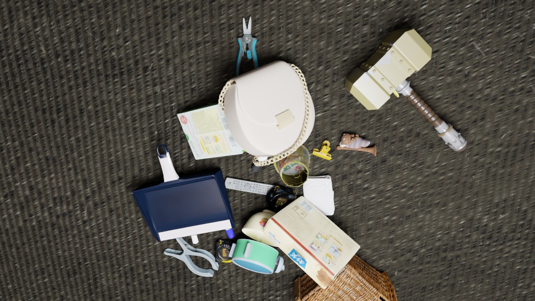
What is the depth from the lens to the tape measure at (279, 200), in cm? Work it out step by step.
Edge pixels: (268, 208), (294, 190)
Real size parallel to the image plane ≈ 8.6 cm
Apparent size = √((294 − 268)² + (208 − 190)²) = 32 px
Focal length ≈ 380 px
Distance from the camera = focal length × real size / apparent size = 380 × 8.6 / 32 = 102.1 cm
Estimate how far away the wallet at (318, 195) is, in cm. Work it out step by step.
Edge pixels: (326, 175), (326, 215)
Real size parallel to the image plane ≈ 11.1 cm
Apparent size = 215 − 175 = 40 px
Distance from the camera = focal length × real size / apparent size = 380 × 11.1 / 40 = 105.5 cm
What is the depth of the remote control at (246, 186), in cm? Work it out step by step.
Edge pixels: (224, 182), (269, 190)
Real size parallel to the image plane ≈ 12.5 cm
Apparent size = √((269 − 224)² + (190 − 182)²) = 46 px
Distance from the camera = focal length × real size / apparent size = 380 × 12.5 / 46 = 103.3 cm
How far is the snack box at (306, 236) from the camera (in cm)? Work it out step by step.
Edge pixels: (277, 211), (342, 268)
Real size parallel to the image plane ≈ 22.0 cm
Apparent size = √((342 − 277)² + (268 − 211)²) = 86 px
Distance from the camera = focal length × real size / apparent size = 380 × 22.0 / 86 = 97.2 cm
